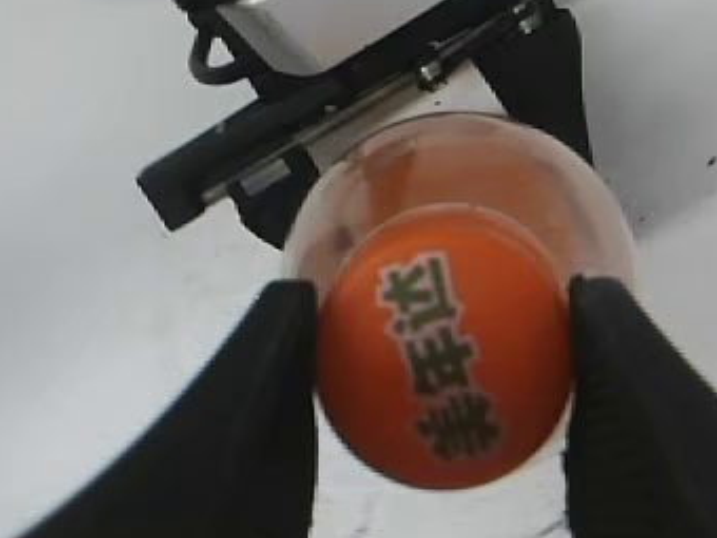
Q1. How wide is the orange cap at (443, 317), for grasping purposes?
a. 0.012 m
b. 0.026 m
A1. b. 0.026 m

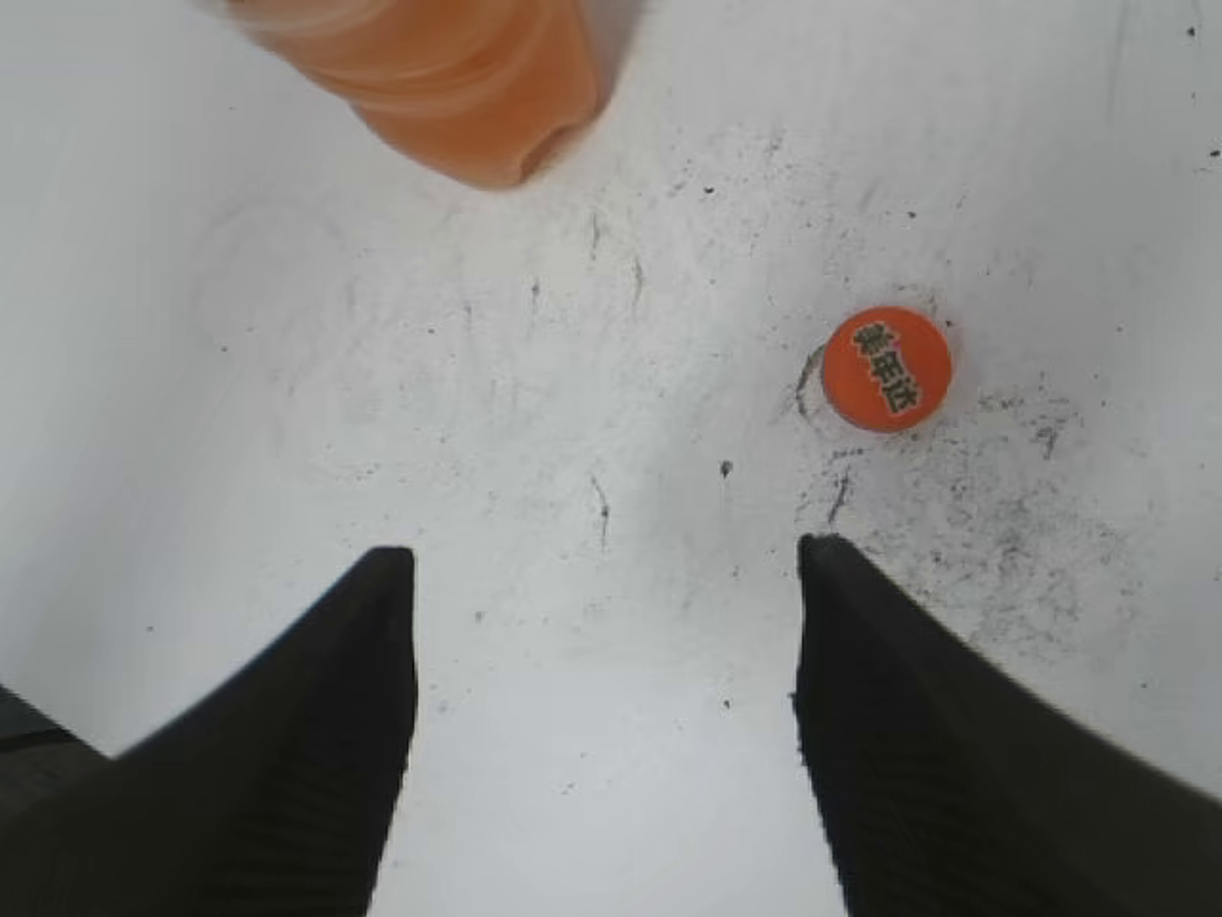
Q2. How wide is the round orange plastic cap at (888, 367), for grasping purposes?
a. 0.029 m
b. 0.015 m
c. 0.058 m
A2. a. 0.029 m

